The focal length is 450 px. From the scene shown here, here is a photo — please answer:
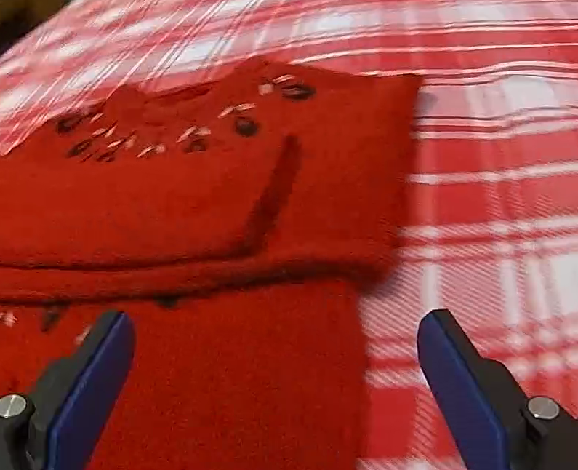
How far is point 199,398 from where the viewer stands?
185 millimetres

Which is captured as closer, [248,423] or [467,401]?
[467,401]

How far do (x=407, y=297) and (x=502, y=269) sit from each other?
0.050 metres

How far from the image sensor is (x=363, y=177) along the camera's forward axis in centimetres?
25.0

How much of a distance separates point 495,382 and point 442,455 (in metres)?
0.086

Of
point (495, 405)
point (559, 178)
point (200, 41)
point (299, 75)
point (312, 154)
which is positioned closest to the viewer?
point (495, 405)

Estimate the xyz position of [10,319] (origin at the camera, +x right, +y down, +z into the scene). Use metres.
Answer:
(-0.180, 0.059, 0.248)

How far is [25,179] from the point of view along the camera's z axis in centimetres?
35.6

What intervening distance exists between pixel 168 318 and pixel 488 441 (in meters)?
0.180

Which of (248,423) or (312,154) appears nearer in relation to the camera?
(248,423)

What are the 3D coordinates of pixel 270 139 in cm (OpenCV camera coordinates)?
(-1.3, -6.6, 30.6)

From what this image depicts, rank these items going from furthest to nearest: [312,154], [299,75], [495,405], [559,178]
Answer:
[299,75], [312,154], [559,178], [495,405]

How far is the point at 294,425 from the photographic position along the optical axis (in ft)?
0.549

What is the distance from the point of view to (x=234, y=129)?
13.08 inches

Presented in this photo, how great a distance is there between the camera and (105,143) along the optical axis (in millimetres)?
382

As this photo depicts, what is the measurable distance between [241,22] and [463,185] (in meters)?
0.395

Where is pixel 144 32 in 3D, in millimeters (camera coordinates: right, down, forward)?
(-220, -305, 605)

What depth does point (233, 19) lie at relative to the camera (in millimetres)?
533

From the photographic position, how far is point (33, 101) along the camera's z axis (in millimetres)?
536

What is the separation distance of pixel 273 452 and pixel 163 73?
1.372 ft

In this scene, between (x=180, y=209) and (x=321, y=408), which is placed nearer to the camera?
(x=321, y=408)

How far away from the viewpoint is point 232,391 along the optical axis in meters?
0.184

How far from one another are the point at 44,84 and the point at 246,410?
0.601 m
